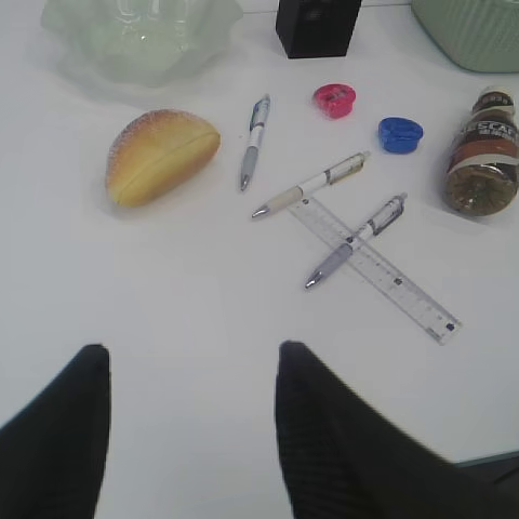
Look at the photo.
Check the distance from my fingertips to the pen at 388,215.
394 mm
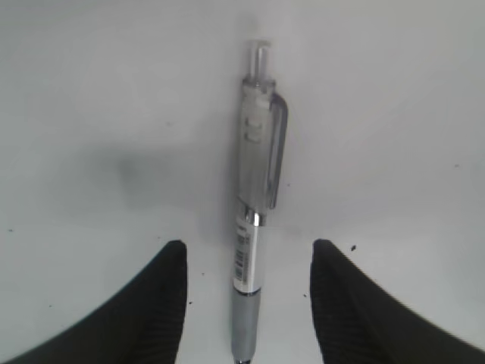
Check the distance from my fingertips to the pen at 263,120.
47 mm
